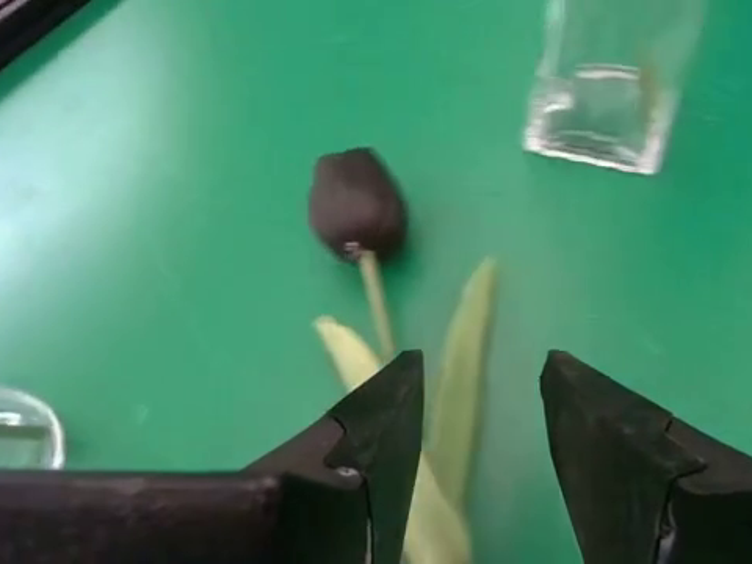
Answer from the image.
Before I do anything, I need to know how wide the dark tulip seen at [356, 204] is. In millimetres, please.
33 millimetres.
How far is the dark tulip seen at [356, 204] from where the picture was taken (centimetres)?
16.8 centimetres.
